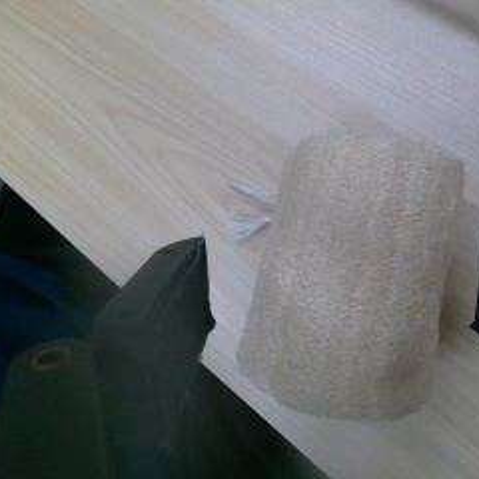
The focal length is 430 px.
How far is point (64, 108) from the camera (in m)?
0.231
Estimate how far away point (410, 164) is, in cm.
12.0
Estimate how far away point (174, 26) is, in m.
0.206
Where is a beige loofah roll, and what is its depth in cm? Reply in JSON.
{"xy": [336, 354], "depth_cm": 11.8}
